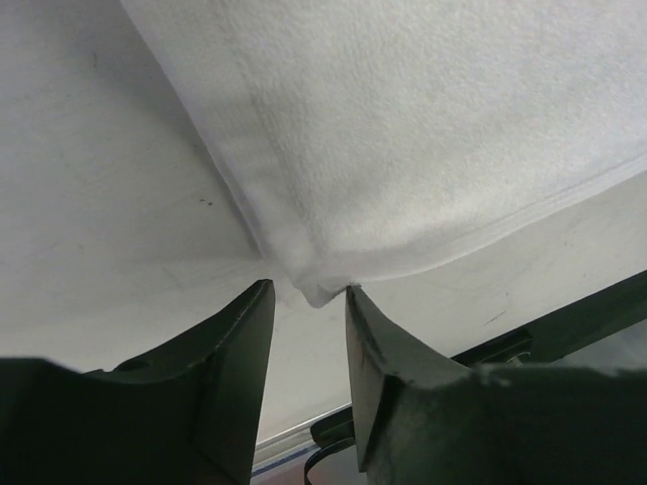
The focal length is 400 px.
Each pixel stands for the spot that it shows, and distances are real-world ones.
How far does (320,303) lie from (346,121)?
80 mm

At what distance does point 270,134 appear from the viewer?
11.2cm

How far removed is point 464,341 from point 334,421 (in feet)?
0.402

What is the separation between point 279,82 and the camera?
10.2 cm

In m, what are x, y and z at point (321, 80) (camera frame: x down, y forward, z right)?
(-0.044, 0.106, 0.000)

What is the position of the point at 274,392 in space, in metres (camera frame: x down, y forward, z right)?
(0.091, 0.249, -0.030)

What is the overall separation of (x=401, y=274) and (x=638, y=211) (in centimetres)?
17.8

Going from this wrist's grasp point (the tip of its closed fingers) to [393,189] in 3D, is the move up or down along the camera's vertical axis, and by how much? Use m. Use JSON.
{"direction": "up", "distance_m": 0.037}

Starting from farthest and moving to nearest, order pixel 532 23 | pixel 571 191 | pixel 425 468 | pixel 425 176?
pixel 571 191 > pixel 425 176 > pixel 532 23 > pixel 425 468

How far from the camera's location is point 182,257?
0.474 feet

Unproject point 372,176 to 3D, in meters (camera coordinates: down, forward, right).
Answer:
(-0.024, 0.134, 0.017)

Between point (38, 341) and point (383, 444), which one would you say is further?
point (38, 341)

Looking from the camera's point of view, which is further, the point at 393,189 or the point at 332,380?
the point at 332,380

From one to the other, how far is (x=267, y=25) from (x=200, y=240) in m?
0.077

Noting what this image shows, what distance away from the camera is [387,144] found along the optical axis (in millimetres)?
128

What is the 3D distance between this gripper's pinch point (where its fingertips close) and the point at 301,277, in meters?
0.007

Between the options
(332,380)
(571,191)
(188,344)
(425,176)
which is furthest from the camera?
(332,380)

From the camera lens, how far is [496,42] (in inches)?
4.53

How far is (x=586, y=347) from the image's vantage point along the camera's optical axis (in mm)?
434

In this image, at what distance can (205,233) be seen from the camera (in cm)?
14.1

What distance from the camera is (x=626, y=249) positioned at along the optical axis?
0.279 m

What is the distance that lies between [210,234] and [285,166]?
0.041 meters

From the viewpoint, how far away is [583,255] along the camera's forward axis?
261 mm

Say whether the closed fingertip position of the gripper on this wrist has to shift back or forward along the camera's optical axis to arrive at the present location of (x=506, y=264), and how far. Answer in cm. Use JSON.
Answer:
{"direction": "forward", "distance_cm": 8.4}

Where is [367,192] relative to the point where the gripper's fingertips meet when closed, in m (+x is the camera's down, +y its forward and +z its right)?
(-0.036, -0.012, 0.021)

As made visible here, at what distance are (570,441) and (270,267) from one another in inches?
5.57

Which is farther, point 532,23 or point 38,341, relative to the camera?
point 38,341
